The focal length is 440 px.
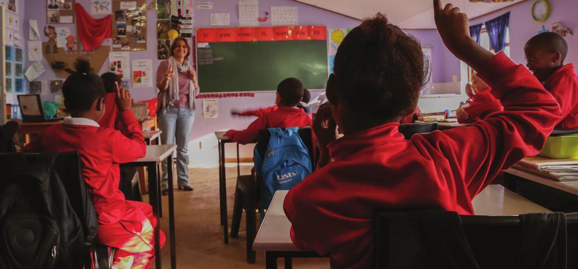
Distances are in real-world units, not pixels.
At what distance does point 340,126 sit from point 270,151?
1.67m

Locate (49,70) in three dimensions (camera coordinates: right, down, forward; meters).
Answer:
(-3.43, -0.91, 6.23)

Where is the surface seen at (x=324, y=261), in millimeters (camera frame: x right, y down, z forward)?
(214, 773, 2641)

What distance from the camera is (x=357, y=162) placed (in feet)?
2.29

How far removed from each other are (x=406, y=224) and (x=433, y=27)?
6.89 m

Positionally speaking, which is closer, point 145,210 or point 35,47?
point 145,210

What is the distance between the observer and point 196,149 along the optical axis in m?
6.56

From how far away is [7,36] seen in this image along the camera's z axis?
5.80 m

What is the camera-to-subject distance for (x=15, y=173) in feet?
4.62

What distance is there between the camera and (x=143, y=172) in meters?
4.41

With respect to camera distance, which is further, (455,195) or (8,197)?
(8,197)

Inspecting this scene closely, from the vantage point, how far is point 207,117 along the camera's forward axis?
652 centimetres

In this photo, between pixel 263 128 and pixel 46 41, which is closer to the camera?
pixel 263 128

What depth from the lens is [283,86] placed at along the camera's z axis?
2.75 metres

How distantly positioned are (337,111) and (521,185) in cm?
138

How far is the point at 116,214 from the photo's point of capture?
5.98 ft

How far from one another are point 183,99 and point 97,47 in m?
2.62

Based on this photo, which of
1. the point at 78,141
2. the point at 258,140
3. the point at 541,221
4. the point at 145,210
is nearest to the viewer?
the point at 541,221

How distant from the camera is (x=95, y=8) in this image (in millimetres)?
6277

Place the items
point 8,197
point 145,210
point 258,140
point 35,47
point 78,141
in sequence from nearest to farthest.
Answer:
point 8,197 < point 78,141 < point 145,210 < point 258,140 < point 35,47

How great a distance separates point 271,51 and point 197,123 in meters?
1.55

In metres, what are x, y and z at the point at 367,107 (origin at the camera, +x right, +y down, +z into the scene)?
(0.13, -0.05, 0.74)

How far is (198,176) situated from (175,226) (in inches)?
89.9
